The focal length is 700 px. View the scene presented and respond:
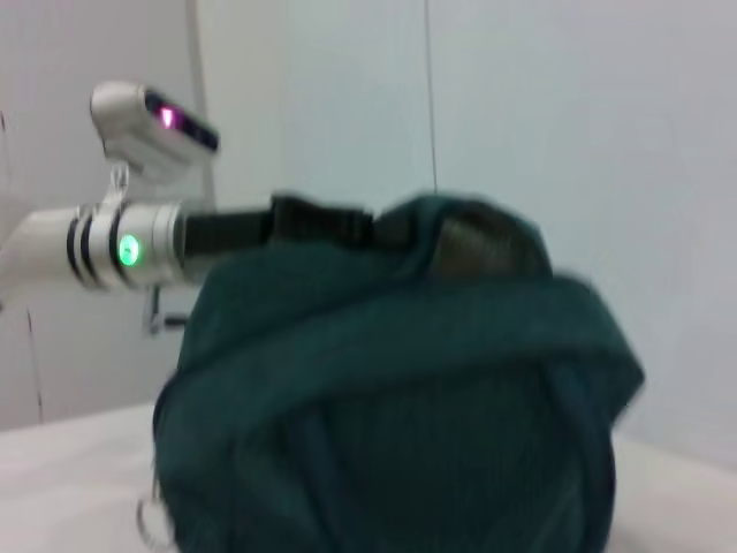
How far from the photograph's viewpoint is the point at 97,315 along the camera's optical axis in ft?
4.351

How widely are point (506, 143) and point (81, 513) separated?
1.564 ft

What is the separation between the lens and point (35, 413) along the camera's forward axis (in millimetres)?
1314

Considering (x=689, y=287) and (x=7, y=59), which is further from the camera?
(x=7, y=59)

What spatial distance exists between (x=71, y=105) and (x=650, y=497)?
1.138 meters

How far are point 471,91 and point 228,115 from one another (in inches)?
25.53

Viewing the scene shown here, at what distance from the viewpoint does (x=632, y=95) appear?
1.722ft

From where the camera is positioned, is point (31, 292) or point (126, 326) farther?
point (126, 326)

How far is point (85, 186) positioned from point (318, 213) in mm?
1007

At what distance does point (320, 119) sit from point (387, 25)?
0.192m

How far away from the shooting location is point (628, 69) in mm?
526

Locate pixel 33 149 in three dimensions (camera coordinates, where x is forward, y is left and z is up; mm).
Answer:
(1222, 594, 225)

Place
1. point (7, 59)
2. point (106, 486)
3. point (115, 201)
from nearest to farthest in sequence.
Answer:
1. point (115, 201)
2. point (106, 486)
3. point (7, 59)

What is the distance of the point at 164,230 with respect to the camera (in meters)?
0.430

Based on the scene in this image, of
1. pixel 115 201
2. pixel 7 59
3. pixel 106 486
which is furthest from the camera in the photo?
pixel 7 59

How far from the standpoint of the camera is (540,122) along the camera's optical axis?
60.8 centimetres

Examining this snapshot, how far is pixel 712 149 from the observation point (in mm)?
475

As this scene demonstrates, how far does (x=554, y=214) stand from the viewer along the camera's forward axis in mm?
609

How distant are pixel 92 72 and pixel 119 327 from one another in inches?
18.54

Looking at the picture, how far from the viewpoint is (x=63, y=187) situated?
4.111 feet

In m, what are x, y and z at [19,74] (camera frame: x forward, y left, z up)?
(1.192, 0.605, 0.346)

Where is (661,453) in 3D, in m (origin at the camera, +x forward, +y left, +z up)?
(0.541, -0.219, -0.134)

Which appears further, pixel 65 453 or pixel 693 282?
pixel 65 453
